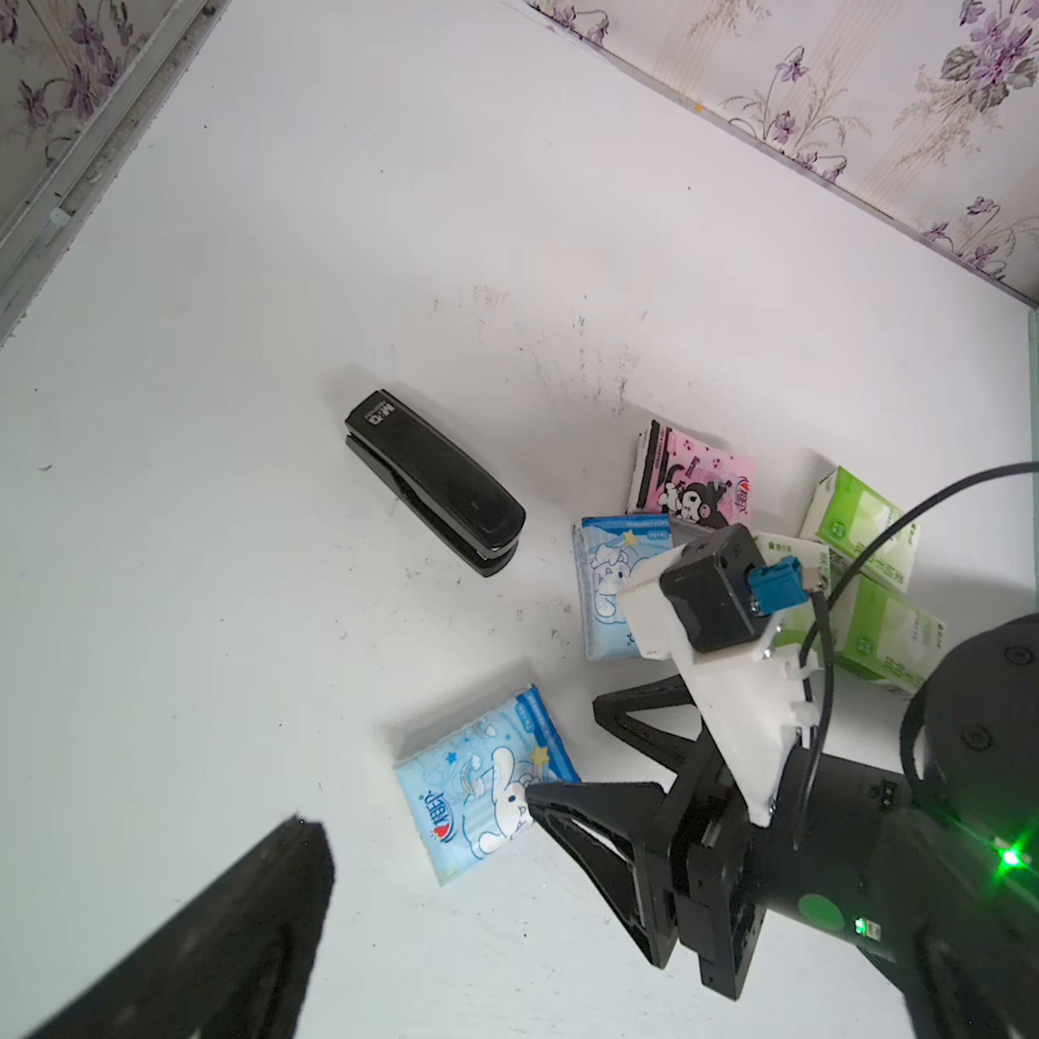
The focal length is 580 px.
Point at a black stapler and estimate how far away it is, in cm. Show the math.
Location: (459, 500)
Edges: (361, 403), (513, 554)
Size in the image = sqrt((513 - 361)^2 + (554 - 403)^2) = 214 px
Physical size ≈ 10.4 cm
Distance from the camera = focal length * physical size / size in the image = 580 * 10.4 / 214 = 28.2 cm
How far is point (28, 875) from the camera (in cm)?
23.2
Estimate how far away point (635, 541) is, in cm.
32.9
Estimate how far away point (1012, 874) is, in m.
0.139
